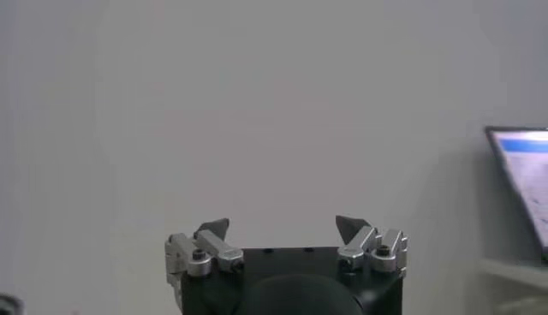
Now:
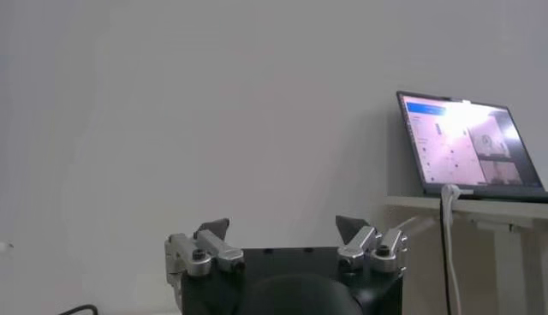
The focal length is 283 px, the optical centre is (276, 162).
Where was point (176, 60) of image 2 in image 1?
[232, 114]
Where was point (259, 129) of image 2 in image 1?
[321, 182]
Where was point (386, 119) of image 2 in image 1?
[474, 160]
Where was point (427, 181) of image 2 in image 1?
[545, 244]
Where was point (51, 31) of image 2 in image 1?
[118, 99]
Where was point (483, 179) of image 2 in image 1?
out of view
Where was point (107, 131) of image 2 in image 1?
[165, 193]
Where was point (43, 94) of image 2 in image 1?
[109, 160]
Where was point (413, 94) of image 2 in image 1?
[511, 128]
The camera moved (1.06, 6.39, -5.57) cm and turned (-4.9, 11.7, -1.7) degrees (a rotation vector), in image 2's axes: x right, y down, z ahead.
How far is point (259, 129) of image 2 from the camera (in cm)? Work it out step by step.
In image 1: (321, 182)
Lens distortion: small
Without the rotation = (321, 182) rotated by (4.9, -11.7, 1.7) degrees = (263, 158)
Parallax in y = 158 - 129 = 29 px
Pixels from centre = 158 - 162 = -4 px
Depth = (focal length * move down - pixels from centre * move ahead) / parallax = (283 * 6.39 - (-4) * (-5.57)) / 29 = (1808.37 - 22.28) / 29 = 1786.09 / 29 = 61.6 cm
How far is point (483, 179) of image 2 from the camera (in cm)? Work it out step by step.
In image 1: out of view, so can't triangulate
Estimated depth: about 65.1 cm
